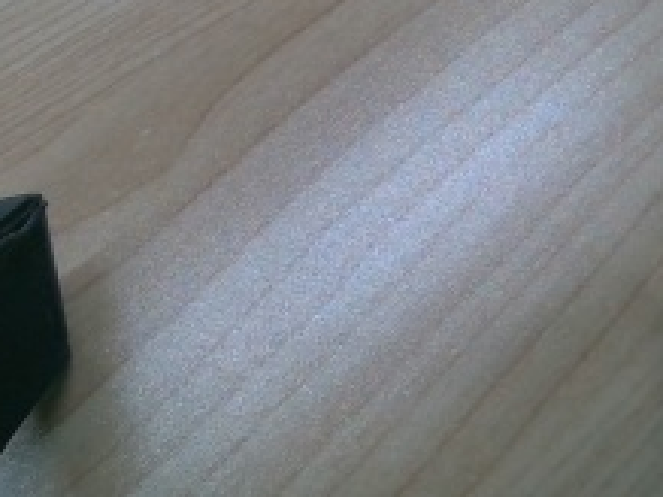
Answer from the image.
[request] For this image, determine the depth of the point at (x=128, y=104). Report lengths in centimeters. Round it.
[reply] About 11 cm
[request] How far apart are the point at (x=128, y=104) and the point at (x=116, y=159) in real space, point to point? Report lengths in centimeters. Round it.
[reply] About 1 cm
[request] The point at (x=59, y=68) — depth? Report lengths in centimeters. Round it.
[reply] About 11 cm
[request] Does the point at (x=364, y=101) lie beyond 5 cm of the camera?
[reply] Yes
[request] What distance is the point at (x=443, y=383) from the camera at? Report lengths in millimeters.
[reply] About 95 mm
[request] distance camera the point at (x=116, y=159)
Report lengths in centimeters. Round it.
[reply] About 11 cm
